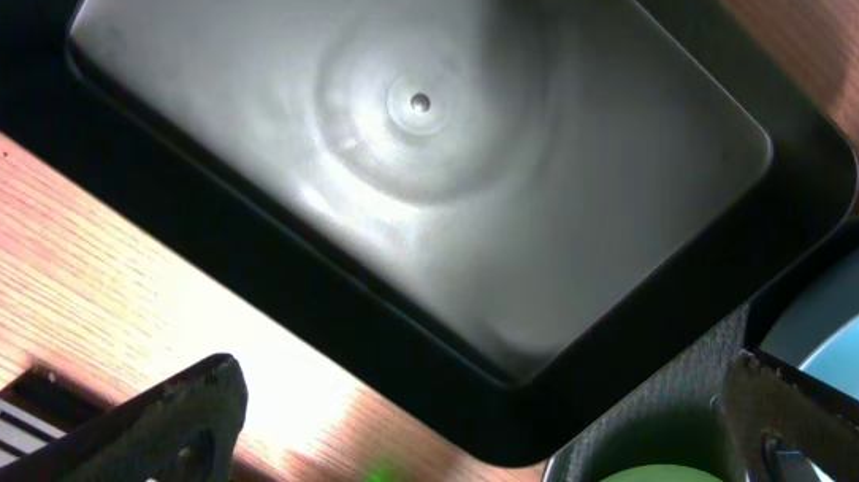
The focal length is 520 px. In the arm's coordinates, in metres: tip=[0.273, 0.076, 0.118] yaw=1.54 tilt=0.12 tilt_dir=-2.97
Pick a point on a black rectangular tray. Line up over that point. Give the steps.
Black rectangular tray: pixel (110, 146)
Where the gripper would land: (491, 176)
Error right in the image ~ -0.154 m
Error up in the image ~ 0.012 m
Image right, in the arm's axes = (cos(yaw), sin(yaw)) = (cos(1.54), sin(1.54)) = (0.031, 1.000)
Image up, in the arm's axes = (-sin(yaw), cos(yaw)) = (-1.000, 0.031)
Move = error right * image right + error up * image up = -0.154 * (0.031, 1.000) + 0.012 * (-1.000, 0.031) = (-0.017, -0.154) m
Target = tip + move = (0.273, 0.076) + (-0.017, -0.154) = (0.256, -0.078) m
Distance to move = sqrt((-0.017)**2 + (-0.154)**2) = 0.155 m
Lined up before the move (within 0.02 m)? 0.155 >= 0.02, so no
